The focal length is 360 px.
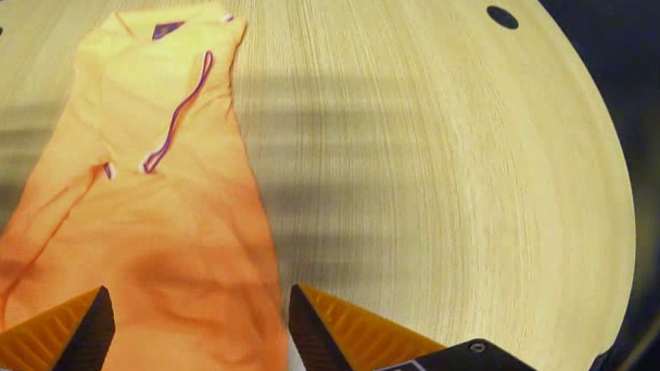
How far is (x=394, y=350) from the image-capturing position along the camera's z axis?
105 millimetres

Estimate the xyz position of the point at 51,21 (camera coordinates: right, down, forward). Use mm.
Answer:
(-399, -289, 344)

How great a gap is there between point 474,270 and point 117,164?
0.328m

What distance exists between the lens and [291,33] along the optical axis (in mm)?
367

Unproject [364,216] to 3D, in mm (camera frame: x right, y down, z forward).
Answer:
(29, 28, 283)

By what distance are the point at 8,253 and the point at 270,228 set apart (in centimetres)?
23.2

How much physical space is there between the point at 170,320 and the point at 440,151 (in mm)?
279

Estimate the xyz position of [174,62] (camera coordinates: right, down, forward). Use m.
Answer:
(-0.155, -0.147, 0.315)

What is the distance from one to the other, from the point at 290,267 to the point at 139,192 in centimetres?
14.1

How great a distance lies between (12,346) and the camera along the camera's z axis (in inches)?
2.61

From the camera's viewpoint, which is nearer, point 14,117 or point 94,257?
point 94,257

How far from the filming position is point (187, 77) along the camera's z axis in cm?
30.8

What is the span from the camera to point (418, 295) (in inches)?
10.29

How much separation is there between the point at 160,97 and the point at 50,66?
0.196 m

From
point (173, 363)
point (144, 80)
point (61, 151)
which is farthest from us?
point (144, 80)

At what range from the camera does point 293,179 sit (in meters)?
0.291

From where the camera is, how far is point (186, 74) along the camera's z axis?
0.310m

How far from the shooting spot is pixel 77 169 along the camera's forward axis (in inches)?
9.54

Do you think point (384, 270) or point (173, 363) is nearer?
point (173, 363)

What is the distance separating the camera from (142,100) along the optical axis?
0.289 metres

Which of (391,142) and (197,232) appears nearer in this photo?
(197,232)

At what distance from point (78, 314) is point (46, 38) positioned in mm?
480

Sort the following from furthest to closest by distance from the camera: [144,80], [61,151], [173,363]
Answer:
1. [144,80]
2. [61,151]
3. [173,363]
